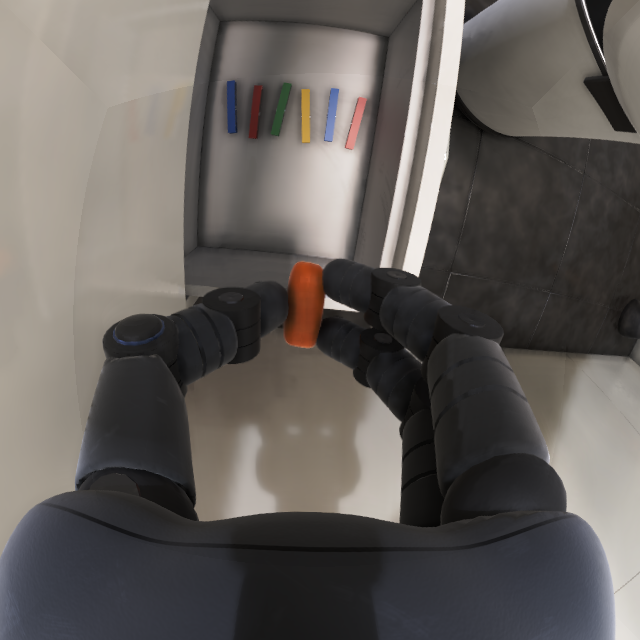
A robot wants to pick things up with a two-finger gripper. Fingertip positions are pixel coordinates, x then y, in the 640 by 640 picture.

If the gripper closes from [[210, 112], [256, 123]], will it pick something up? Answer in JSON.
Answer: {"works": false, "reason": "blocked"}

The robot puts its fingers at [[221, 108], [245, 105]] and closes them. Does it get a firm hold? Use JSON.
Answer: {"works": true}

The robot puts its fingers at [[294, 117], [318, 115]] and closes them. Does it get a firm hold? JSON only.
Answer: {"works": true}

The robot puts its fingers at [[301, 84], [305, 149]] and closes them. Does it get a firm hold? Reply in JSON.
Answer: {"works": true}

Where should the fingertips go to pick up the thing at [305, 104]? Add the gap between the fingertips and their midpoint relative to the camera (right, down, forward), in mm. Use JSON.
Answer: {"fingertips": [[293, 116], [319, 116]], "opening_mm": 34, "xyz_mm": [-17, -259, 341]}

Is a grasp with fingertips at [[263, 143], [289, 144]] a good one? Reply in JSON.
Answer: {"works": false, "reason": "misses"}

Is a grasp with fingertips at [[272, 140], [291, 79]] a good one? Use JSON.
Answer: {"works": true}

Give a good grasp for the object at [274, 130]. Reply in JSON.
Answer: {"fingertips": [[269, 107], [294, 111]]}

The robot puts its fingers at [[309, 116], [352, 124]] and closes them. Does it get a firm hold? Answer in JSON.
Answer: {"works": false, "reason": "blocked"}

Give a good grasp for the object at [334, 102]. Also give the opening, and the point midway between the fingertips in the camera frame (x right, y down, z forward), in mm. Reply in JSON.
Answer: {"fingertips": [[318, 113], [344, 116]], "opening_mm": 32, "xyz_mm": [15, -262, 341]}

